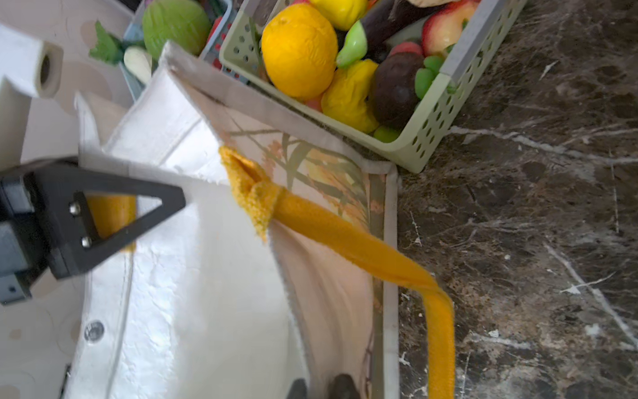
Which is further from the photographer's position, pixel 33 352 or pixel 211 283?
pixel 33 352

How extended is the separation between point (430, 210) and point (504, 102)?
110 millimetres

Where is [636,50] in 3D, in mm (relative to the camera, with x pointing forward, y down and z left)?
(233, -106, -242)

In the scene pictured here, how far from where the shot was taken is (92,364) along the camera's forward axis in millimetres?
205

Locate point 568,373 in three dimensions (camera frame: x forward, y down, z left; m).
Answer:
(0.205, 0.116, -0.177)

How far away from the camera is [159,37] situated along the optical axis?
0.446 m

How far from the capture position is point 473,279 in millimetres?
252

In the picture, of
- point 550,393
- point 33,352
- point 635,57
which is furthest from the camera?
point 33,352

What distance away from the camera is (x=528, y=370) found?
21.6 centimetres

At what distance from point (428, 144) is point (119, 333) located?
10.99 inches

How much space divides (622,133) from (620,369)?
6.18 inches

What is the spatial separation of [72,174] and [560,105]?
0.360 metres

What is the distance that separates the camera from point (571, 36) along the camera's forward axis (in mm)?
260

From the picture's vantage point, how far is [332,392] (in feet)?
0.274

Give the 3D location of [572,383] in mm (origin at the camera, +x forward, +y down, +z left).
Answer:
(202, 121, -179)

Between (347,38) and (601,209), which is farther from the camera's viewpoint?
(347,38)

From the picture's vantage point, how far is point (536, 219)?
23.9cm

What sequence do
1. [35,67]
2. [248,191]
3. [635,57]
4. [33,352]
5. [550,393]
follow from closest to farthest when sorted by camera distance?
[248,191], [35,67], [550,393], [635,57], [33,352]

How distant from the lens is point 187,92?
5.77 inches

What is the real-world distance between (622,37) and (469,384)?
0.283 metres

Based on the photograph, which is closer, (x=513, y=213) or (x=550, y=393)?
(x=550, y=393)

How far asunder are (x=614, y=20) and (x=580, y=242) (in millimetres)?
171

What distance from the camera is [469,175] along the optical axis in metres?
0.276
